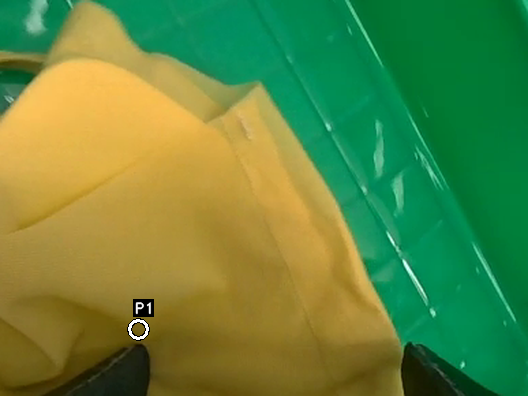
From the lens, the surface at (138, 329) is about 129mm away.
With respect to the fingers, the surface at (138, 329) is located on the left.
